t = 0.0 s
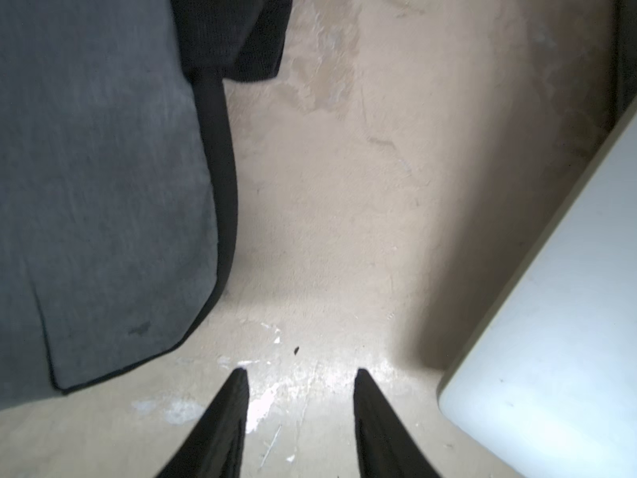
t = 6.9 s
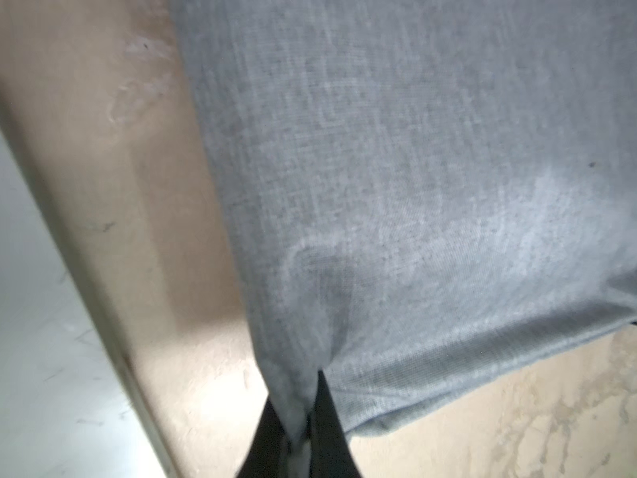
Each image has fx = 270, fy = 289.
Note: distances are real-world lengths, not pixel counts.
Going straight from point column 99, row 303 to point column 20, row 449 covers 59 mm.
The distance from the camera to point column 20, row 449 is 101 mm.
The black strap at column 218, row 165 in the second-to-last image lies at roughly 123 mm from the camera.
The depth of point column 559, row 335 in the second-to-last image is 130 mm.
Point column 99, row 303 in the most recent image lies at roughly 109 mm from the camera.
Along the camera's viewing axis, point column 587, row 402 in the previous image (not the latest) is 128 mm out.
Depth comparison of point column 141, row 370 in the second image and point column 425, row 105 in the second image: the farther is point column 141, row 370 in the second image.
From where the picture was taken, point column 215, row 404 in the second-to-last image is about 78 mm away.
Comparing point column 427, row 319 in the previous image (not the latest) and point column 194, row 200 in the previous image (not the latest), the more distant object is point column 427, row 319 in the previous image (not the latest).
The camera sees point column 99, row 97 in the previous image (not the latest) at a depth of 98 mm.
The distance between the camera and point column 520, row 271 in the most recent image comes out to 118 mm.
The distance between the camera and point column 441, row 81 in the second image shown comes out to 93 mm.
